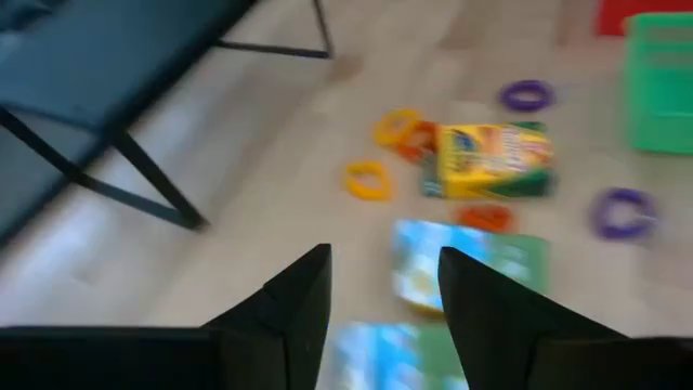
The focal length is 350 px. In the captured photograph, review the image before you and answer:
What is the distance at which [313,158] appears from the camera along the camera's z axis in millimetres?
408

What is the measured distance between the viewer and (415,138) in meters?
0.409

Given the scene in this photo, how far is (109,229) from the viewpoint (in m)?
0.376

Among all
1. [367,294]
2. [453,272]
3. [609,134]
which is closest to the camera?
[453,272]

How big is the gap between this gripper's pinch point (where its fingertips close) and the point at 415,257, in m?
0.187

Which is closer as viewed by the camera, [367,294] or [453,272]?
[453,272]

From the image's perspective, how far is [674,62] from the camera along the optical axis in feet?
1.346

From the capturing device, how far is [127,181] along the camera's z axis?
1.371 ft

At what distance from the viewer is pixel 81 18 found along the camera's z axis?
0.346 metres

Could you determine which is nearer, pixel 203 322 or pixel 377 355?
pixel 377 355

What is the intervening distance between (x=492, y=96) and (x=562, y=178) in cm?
15.7

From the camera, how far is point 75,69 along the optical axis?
0.917 ft

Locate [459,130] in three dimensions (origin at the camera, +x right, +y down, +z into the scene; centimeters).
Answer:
(11.8, -7.3, 37.7)

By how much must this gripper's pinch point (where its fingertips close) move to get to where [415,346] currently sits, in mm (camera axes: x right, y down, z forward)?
(36, 85, 136)

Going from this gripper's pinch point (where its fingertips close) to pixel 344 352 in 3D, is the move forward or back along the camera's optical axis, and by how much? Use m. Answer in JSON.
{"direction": "forward", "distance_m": 0.152}

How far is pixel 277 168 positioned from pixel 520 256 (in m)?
0.265

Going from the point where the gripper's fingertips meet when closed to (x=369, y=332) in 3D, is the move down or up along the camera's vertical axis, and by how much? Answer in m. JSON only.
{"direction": "down", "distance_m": 0.079}

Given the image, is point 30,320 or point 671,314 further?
point 30,320

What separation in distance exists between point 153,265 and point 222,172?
12.6cm

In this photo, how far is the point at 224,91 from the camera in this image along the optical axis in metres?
0.517

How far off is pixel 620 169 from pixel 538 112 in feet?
0.373

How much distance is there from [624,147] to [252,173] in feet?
1.336

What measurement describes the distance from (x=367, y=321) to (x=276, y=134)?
0.261 m

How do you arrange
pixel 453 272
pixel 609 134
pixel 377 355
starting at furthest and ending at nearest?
pixel 609 134 → pixel 377 355 → pixel 453 272

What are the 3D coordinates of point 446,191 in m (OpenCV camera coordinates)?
(0.096, -0.007, 0.347)

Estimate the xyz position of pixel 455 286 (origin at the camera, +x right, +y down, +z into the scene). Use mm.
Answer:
(28, 23, 92)

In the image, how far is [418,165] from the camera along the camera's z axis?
38.4 cm
